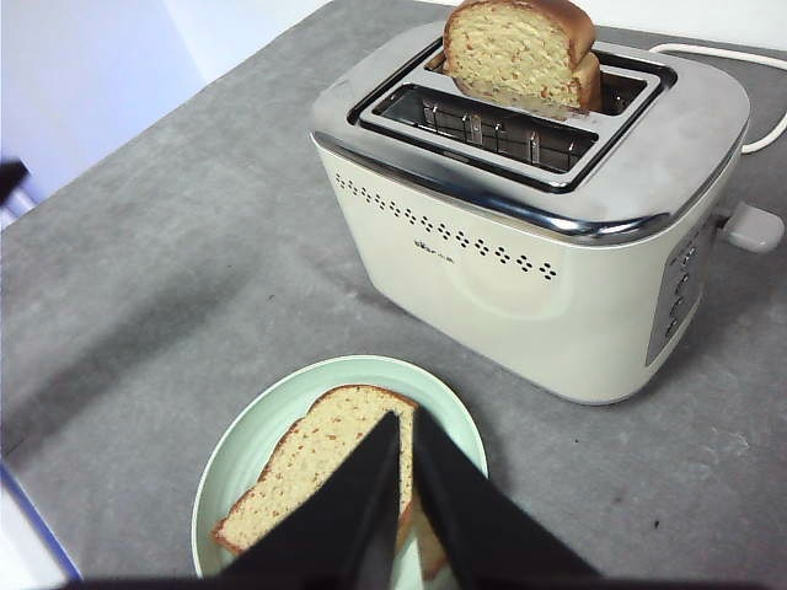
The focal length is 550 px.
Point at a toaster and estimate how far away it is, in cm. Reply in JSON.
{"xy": [529, 272], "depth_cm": 30.0}
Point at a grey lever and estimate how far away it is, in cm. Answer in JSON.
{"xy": [753, 226], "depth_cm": 30.7}
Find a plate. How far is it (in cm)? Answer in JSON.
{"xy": [247, 444], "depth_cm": 41.7}
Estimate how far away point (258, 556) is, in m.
0.070
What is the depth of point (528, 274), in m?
0.301
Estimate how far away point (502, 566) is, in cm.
6.7
